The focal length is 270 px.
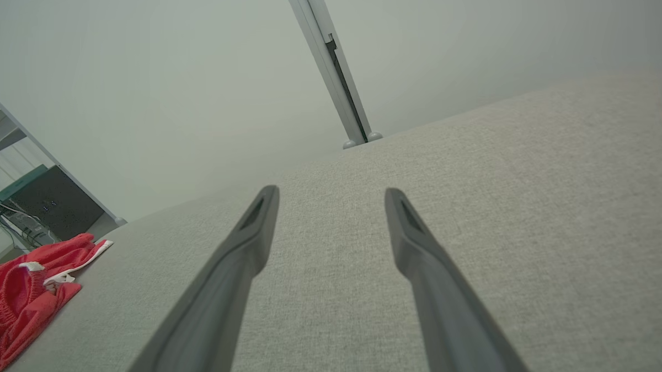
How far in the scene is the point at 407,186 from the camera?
0.28 metres

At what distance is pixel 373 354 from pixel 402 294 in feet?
0.14

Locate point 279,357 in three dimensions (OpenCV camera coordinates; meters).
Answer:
(-0.037, 0.122, 0.192)

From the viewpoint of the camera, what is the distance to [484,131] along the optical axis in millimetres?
309

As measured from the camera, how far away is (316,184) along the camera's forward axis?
1.172 feet

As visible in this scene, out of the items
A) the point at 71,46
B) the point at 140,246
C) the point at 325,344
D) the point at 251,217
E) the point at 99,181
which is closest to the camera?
the point at 251,217

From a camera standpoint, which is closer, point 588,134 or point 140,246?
point 588,134

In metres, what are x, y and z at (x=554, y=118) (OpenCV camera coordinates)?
(0.241, -0.072, 0.278)

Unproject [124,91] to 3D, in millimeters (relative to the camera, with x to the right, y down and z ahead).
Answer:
(-555, -255, 710)

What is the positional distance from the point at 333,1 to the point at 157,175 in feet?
2.45

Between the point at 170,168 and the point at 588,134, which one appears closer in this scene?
the point at 588,134

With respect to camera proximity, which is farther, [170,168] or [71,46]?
[170,168]

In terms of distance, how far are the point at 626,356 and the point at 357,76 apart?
607 mm

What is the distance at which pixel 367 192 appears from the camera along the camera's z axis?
0.30 meters

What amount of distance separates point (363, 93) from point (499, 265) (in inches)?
21.16

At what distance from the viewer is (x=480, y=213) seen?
217 mm

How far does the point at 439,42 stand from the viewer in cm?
55.0

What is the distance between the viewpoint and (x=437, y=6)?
1.682 feet

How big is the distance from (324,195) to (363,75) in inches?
15.74

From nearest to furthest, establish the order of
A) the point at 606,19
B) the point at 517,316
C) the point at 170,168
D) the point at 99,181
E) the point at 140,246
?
the point at 517,316, the point at 140,246, the point at 606,19, the point at 170,168, the point at 99,181

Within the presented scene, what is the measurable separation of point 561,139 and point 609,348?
193 mm

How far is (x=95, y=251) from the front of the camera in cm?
48.6

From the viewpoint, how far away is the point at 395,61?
585 mm
